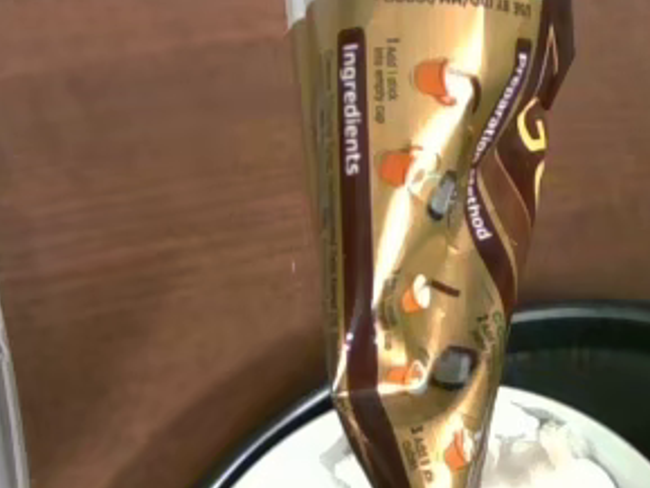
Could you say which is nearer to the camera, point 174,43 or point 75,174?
point 75,174

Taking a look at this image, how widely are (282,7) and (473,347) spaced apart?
0.904ft

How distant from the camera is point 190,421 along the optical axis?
0.266 metres

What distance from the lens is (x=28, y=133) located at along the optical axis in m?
0.306

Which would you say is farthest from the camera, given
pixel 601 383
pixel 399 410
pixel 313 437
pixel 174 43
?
pixel 174 43

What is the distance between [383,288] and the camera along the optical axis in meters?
0.085

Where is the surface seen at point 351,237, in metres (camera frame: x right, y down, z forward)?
(0.003, -0.001, 0.087)

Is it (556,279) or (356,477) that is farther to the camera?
(556,279)

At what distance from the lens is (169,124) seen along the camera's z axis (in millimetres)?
309

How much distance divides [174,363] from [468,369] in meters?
0.203

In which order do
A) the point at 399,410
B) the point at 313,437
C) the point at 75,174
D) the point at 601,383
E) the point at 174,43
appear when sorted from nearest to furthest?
the point at 399,410 < the point at 313,437 < the point at 601,383 < the point at 75,174 < the point at 174,43

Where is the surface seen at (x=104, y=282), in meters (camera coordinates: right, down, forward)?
(-0.079, 0.014, 0.284)

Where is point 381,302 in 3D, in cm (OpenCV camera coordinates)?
(0.7, 0.7, 8.5)

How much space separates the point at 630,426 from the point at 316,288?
13.2cm

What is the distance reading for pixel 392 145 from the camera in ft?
0.281

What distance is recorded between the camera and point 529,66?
0.087 m

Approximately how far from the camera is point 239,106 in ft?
1.029

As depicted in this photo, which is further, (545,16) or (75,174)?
(75,174)

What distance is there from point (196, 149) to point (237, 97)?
2.9 centimetres

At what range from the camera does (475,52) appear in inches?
3.36

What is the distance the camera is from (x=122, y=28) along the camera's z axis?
1.068ft

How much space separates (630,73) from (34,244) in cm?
26.5

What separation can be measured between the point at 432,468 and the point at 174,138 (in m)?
0.245
